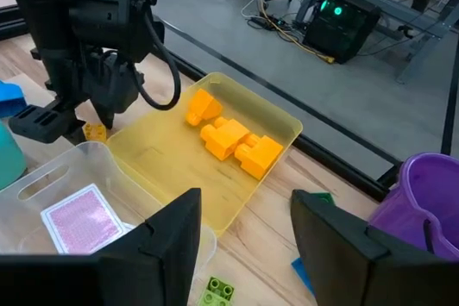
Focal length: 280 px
Compute the lateral displacement of the purple bucket seen at [443, 193] from the center of the fingertips.
a: 12 inches right
b: 12 inches left
a
How much further along its pointing direction must the tool tip go to reach the level of the yellow tray seen at [162, 155]?
a: 12 inches
b: 6 inches
a
Is the purple bucket seen at [443, 193] beyond where the jaws end up after a 4.9 inches advance along their pointing direction?
a: Yes
b: No
a
Would lining up on the yellow tray seen at [162, 155] mean heading right?
a: No
b: Yes
a
